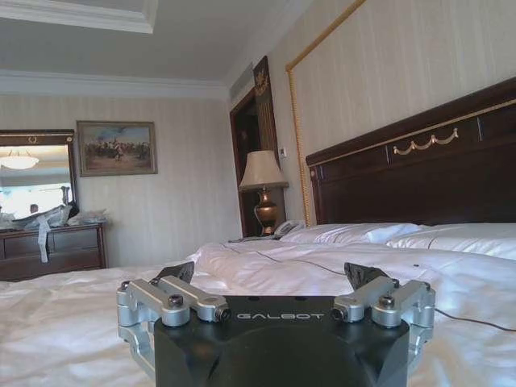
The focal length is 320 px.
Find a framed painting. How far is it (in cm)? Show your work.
Location: (114, 148)
Opposite edges: (116, 122), (118, 174)
Span in pixels = √((118 - 116)² + (174 - 122)²) = 52 px
Actual span ≈ 59.9 cm
Depth = focal length × actual span / span in pixels = 320 × 59.9 / 52 = 368.6 cm
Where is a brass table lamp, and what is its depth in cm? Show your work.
Location: (262, 175)
Opposite edges: (248, 153), (277, 215)
Span in pixels = √((277 - 248)² + (215 - 153)²) = 68 px
Actual span ≈ 60.0 cm
Depth = focal length × actual span / span in pixels = 320 × 60.0 / 68 = 282.4 cm
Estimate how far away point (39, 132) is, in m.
3.23
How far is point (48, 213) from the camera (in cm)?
285.5
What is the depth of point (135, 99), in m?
3.67
